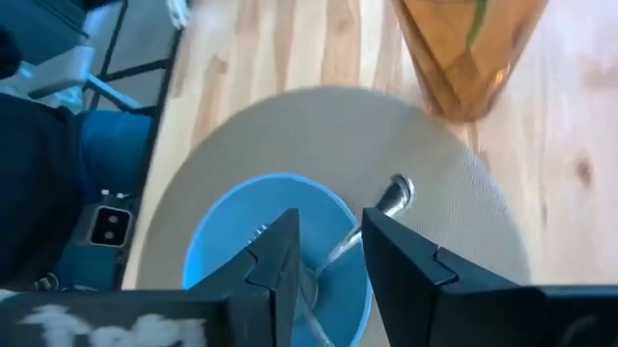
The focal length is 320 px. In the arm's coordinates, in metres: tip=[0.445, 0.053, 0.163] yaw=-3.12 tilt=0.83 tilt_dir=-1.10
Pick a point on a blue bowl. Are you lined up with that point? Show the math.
Blue bowl: at (252, 205)
Where the gripper would land if lowered straight down: (412, 265)
Gap right in the picture ≈ -0.116 m
Gap up in the picture ≈ 0.048 m
Picture right, in the arm's axes = (cos(yaw), sin(yaw)) = (cos(-3.12), sin(-3.12)) = (-1.000, -0.022)
Picture up, in the arm's axes = (-sin(yaw), cos(yaw)) = (0.022, -1.000)
Move = gap right × picture right + gap up × picture up = -0.116 × (-1.000, -0.022) + 0.048 × (0.022, -1.000) = (0.117, -0.045) m
Goal = tip + move = (0.445, 0.053) + (0.117, -0.045) = (0.562, 0.008) m
Distance to move = √(0.117² + (-0.045)²) = 0.125 m
Lined up (within 0.02 m)? 0.125 ≥ 0.02, so no
